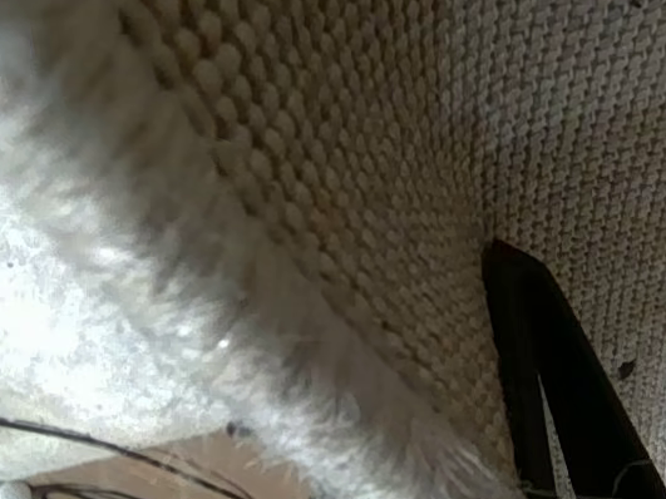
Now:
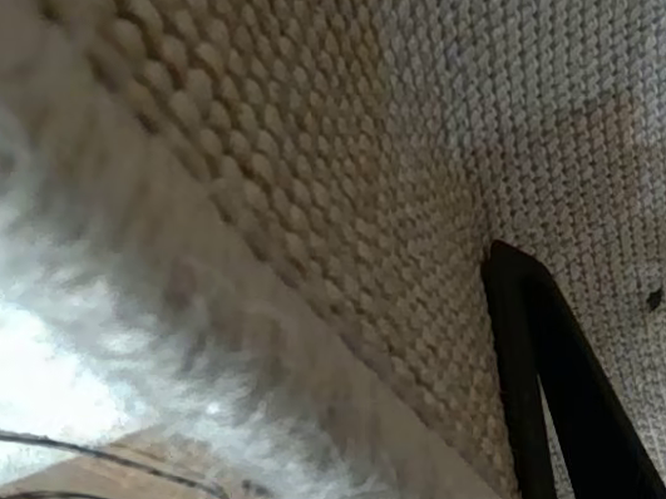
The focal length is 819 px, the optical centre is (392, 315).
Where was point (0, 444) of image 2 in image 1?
[42, 437]
